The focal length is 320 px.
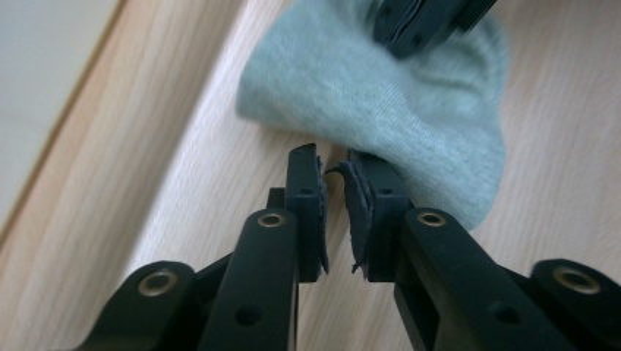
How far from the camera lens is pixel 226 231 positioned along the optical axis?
0.113 metres

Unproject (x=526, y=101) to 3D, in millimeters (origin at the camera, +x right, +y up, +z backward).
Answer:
(85, 29, -123)

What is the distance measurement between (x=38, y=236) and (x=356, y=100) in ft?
0.390

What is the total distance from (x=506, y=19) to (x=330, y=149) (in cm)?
9.4

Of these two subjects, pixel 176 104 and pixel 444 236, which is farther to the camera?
pixel 176 104

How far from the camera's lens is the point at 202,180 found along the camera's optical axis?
11.5 cm

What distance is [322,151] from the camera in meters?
0.105

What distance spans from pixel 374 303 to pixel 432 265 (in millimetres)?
59

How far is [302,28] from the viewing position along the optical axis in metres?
0.082

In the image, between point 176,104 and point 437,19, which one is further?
point 176,104

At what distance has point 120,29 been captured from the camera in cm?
12.3

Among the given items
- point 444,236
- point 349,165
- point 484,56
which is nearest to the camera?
point 444,236

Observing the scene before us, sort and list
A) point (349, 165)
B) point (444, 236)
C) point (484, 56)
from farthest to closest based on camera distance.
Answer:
point (484, 56) → point (349, 165) → point (444, 236)

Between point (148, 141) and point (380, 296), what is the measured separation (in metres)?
0.101

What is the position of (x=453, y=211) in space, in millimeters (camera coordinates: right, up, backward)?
(36, -9, -79)

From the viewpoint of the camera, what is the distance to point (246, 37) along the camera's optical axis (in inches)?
4.87

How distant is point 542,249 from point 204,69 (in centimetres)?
14.2

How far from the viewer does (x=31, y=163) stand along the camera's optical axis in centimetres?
10.8

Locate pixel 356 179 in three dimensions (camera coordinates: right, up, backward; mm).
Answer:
(13, -1, -86)

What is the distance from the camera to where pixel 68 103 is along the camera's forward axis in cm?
11.4

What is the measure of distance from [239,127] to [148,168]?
0.036 meters

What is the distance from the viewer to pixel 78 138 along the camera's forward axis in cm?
11.6

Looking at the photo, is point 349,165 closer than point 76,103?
Yes
